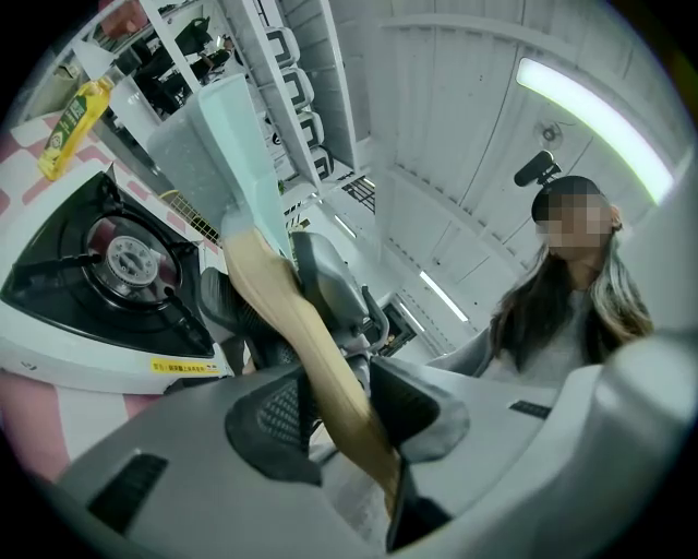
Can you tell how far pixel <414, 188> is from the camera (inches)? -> ~83.1 in.
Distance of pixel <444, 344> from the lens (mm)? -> ~4530 mm.
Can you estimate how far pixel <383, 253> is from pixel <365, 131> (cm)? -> ~326.3 cm.
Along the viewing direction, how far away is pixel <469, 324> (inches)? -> ~125.4 in.
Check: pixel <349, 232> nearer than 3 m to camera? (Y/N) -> N.
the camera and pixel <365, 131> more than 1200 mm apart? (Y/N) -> Y.
